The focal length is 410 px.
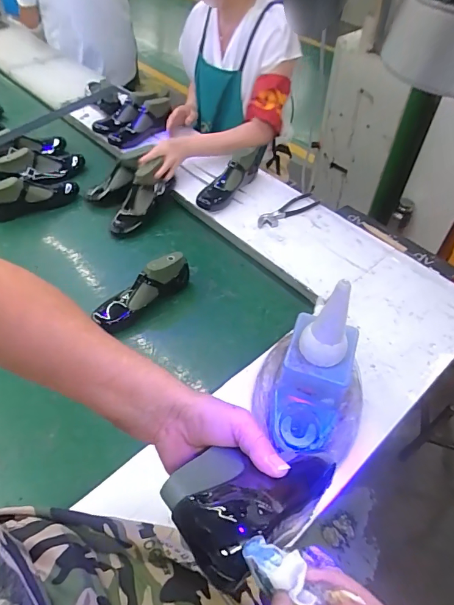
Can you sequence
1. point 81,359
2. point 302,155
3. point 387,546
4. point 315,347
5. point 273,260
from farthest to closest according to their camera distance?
point 302,155
point 387,546
point 273,260
point 315,347
point 81,359

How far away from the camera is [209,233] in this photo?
105.0 cm

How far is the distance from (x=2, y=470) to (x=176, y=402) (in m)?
0.45

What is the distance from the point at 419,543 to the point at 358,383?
0.96m

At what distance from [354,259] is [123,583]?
0.76m

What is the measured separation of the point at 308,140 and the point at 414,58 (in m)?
1.24

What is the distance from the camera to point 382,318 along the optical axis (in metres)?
0.83

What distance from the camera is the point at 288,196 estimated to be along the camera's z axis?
42.92 inches

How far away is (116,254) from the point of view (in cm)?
108.2

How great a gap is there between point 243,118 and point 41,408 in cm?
100.0

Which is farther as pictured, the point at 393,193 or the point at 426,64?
the point at 393,193

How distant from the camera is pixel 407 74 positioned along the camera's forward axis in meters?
1.43

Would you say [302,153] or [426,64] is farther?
[302,153]

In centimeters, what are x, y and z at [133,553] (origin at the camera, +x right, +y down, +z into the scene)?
(-10.3, 27.9, 45.7)

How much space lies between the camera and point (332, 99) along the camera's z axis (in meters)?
1.74

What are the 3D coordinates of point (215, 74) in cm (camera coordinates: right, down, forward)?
(-3.4, -69.8, 125.6)

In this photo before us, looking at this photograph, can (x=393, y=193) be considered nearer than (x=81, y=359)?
No

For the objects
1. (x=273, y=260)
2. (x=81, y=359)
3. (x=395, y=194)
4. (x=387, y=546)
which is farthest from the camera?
(x=395, y=194)

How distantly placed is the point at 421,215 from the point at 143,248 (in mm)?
1303

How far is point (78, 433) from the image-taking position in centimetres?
69.8

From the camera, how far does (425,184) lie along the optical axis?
170.7 centimetres

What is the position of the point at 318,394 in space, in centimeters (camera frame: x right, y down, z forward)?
(14.0, 14.1, 63.2)

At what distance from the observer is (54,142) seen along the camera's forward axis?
1.35 meters
